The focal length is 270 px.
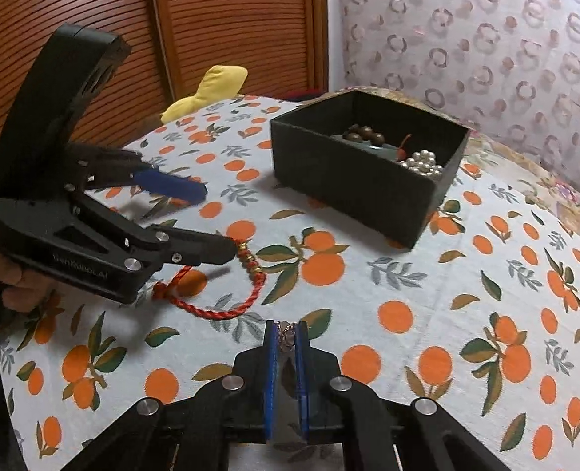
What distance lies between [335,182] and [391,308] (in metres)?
0.093

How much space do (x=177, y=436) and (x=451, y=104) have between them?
2158 millimetres

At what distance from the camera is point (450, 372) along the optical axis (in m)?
0.113

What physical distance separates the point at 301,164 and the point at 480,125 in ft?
6.544

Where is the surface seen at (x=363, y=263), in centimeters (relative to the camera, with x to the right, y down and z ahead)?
(4.7, 1.7, 16.7)

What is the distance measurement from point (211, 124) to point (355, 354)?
343mm

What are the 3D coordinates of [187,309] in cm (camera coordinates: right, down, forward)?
(-6.0, 4.2, 14.8)

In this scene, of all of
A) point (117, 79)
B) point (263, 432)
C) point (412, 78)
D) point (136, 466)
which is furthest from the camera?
point (412, 78)

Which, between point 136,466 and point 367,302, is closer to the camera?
point 136,466

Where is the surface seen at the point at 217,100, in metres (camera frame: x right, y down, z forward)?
(-0.165, -0.319, 0.570)

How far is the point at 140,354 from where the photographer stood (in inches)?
5.05

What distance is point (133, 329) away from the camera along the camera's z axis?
14.0 centimetres

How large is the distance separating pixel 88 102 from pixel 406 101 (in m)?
1.365

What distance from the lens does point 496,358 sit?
0.370 feet

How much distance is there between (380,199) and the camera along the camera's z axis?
16.7 cm

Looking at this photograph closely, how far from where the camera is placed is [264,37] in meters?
0.874

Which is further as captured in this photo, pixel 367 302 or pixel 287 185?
pixel 287 185

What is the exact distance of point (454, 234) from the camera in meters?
0.182

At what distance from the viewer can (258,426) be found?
2.39 inches

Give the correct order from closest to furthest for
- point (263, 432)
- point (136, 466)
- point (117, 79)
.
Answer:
point (136, 466) → point (263, 432) → point (117, 79)

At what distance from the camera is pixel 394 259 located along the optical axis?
16.9cm

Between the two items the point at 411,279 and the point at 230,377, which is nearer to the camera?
the point at 230,377

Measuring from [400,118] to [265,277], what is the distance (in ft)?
0.659
